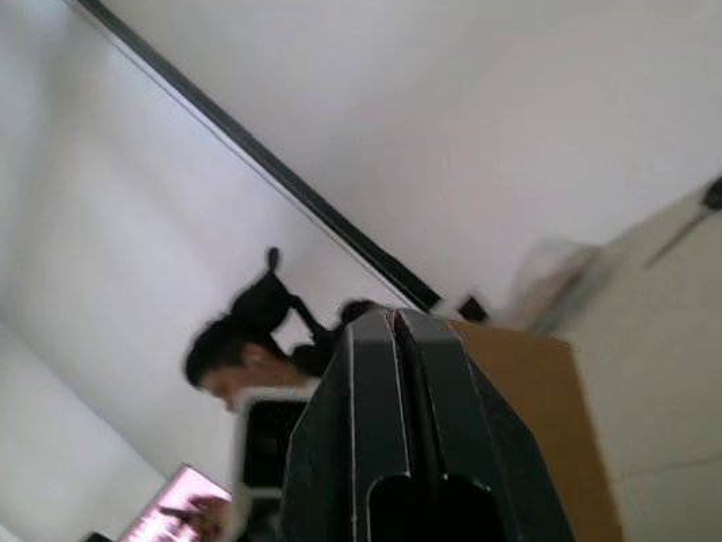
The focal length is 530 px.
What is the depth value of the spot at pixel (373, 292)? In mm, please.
~1200 mm.
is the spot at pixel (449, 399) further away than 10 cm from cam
No.
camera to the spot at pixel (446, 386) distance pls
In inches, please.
~2.8 in.
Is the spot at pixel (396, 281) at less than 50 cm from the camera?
No.
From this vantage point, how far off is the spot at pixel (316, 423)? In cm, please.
~6.9 cm.
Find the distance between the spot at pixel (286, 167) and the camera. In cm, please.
~117.1 cm.
